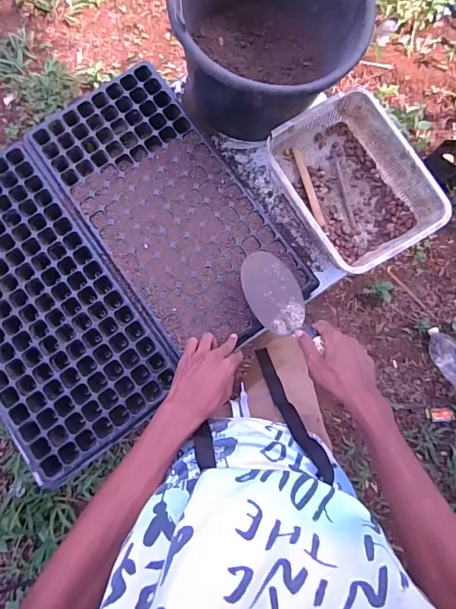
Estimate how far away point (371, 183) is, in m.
0.689
